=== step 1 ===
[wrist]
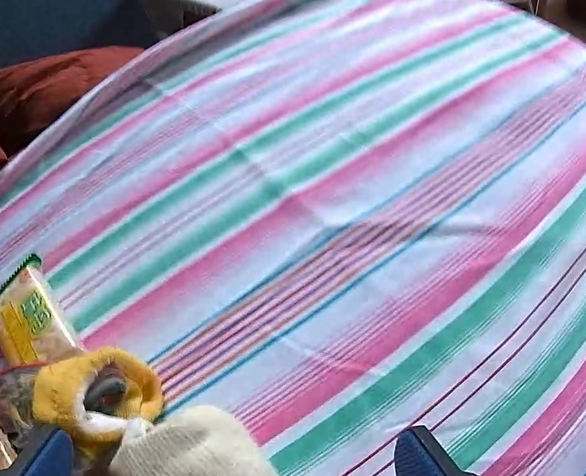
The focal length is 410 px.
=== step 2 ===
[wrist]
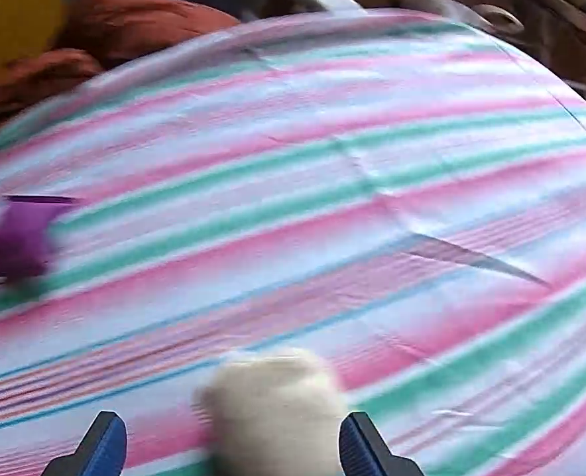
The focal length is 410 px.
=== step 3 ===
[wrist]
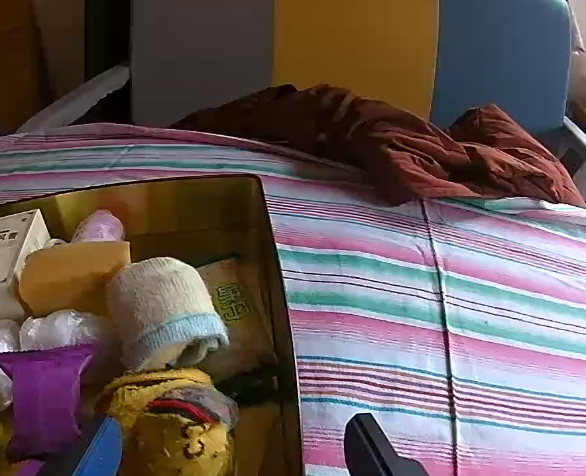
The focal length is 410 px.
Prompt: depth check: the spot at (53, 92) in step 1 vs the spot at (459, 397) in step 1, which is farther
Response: The spot at (53, 92) in step 1 lies farther out.

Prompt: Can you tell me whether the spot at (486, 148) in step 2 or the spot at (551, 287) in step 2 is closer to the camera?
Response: That would be the spot at (551, 287) in step 2.

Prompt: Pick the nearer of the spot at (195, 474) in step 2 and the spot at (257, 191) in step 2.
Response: Going with the spot at (195, 474) in step 2.

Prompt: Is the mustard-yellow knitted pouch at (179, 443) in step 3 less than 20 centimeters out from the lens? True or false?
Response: True.

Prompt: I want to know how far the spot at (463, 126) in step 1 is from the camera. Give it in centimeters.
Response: 26.6 centimeters from the camera.

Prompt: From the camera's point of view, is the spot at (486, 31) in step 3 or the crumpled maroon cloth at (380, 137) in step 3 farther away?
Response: The spot at (486, 31) in step 3, I'd say.

